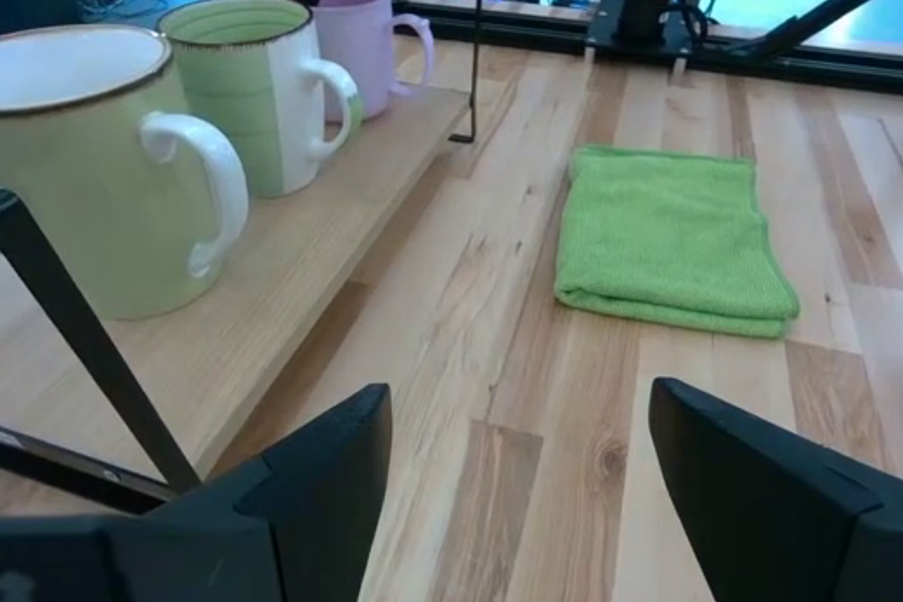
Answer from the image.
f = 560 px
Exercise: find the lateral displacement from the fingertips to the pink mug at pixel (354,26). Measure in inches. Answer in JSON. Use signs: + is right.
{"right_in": -3.6}
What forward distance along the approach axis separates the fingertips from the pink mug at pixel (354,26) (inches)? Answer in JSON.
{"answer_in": 13.5}
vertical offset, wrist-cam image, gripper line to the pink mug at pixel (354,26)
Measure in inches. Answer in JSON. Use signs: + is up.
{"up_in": 4.2}
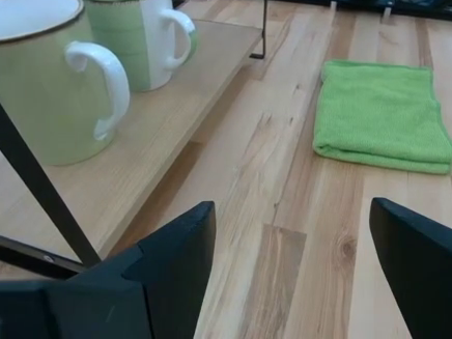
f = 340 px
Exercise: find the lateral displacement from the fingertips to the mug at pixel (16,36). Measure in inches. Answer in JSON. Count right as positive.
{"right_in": -6.6}
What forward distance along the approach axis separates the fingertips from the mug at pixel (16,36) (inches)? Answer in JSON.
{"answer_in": 5.1}
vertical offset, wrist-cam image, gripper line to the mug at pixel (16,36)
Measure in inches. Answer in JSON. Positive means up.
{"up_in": 2.1}
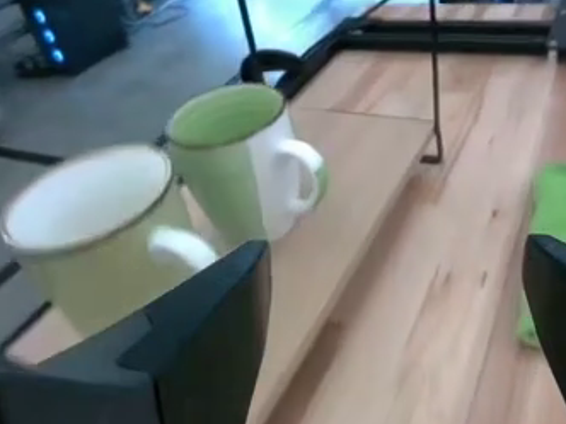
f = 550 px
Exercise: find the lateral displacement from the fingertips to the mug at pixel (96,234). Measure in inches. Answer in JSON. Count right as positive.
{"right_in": -5.7}
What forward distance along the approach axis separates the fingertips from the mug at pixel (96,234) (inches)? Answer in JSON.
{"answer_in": 6.8}
